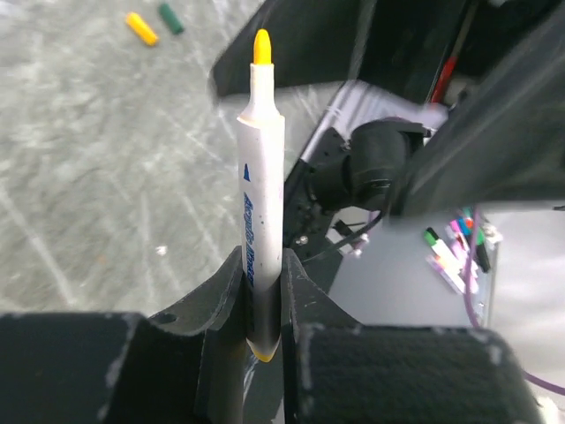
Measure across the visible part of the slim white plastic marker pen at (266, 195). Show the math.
Physical span ≈ 1.2 cm
Endpoints: (240, 195), (282, 195)
Apparent span = 282 − 240 = 42 px
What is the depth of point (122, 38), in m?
0.333
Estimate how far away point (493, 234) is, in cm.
79.0
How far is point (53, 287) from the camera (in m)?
0.259
